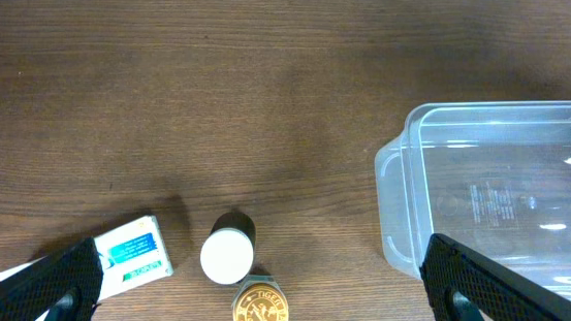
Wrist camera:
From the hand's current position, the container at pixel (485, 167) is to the right.
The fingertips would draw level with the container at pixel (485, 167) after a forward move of twenty-one centimetres.
